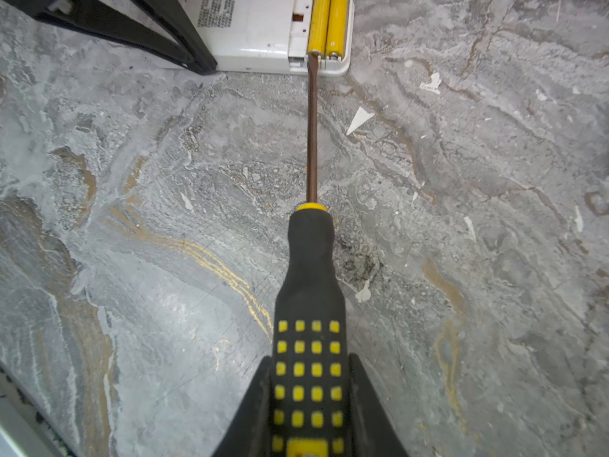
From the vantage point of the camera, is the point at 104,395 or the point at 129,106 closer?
the point at 104,395

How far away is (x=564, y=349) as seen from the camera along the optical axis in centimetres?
12.2

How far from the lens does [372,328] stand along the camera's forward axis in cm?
13.0

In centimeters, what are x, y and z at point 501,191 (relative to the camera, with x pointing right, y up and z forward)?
(10.7, 1.9, 13.7)

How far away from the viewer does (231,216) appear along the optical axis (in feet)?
0.482

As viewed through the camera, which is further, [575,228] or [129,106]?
[129,106]

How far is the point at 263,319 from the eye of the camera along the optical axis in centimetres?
13.5

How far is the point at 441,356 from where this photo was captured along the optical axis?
0.411 ft

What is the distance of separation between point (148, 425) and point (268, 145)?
15.2 centimetres

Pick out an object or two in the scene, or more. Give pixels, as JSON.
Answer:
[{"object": "screwdriver", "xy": [310, 277]}]

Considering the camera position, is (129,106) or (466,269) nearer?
(466,269)

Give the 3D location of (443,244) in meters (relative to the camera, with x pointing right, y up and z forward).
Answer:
(0.074, -0.008, 0.135)

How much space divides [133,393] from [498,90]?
0.255 m

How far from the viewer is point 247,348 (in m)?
0.133

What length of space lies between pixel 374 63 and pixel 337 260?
116 mm

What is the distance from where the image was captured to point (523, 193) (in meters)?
0.136

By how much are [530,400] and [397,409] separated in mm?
61

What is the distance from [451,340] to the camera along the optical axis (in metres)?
0.126
